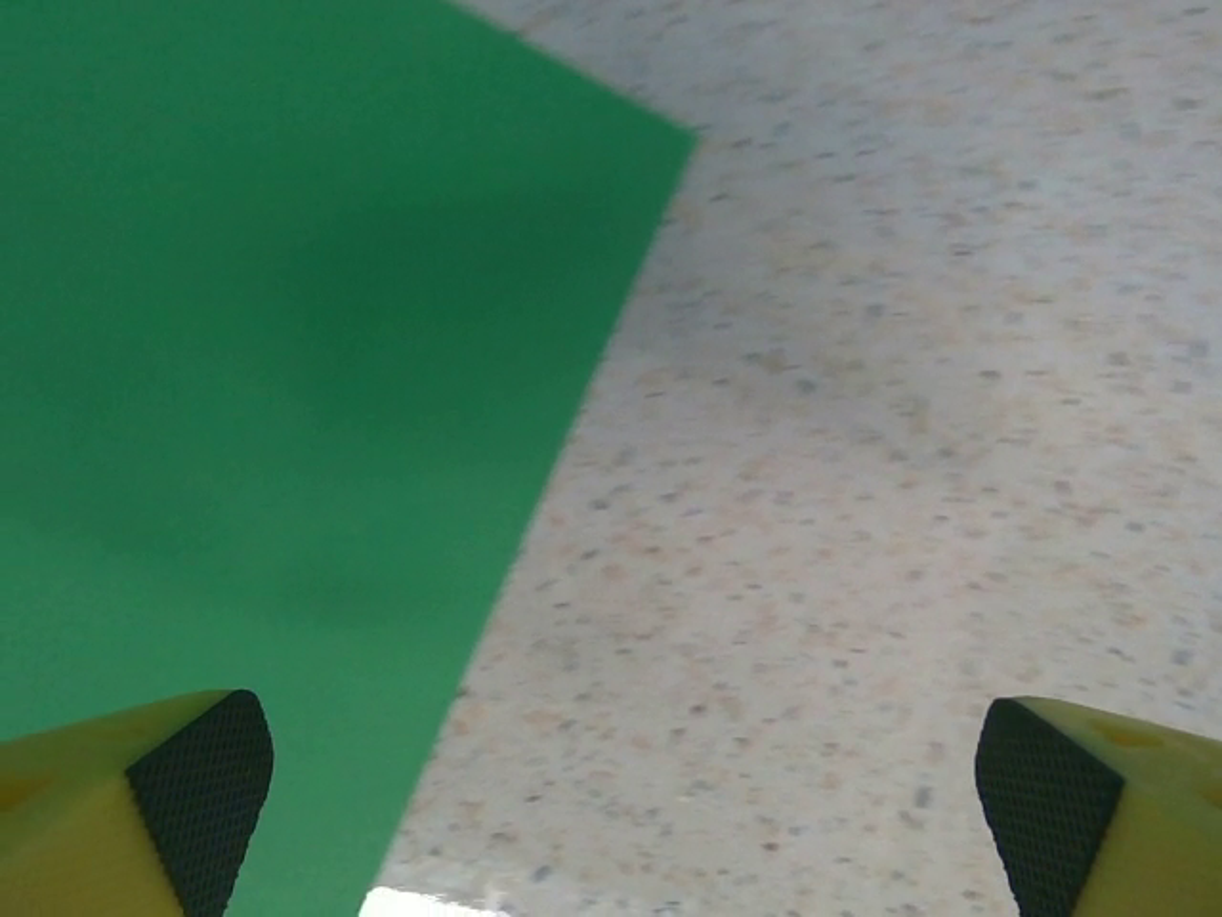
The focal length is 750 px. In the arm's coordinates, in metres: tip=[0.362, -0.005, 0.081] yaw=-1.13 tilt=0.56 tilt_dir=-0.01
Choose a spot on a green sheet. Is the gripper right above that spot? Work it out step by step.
Green sheet: pixel (325, 247)
Spot straight below the gripper: (539, 623)
Gap right in the picture ≈ -0.043 m
Gap up in the picture ≈ 0.079 m
Picture right, in the arm's axes = (cos(yaw), sin(yaw)) = (cos(-1.13), sin(-1.13)) = (0.427, -0.904)
Picture up, in the arm's axes = (-sin(yaw), cos(yaw)) = (0.904, 0.427)
Move = gap right · picture right + gap up · picture up = -0.043 · (0.427, -0.904) + 0.079 · (0.904, 0.427) = (0.053, 0.073) m
New position = tip + move = (0.362, -0.005) + (0.053, 0.073) = (0.415, 0.068) m
Length of the move = √(0.053² + 0.073²) = 0.090 m
Lined up (within 0.02 m)? 0.090 ≥ 0.02, so no
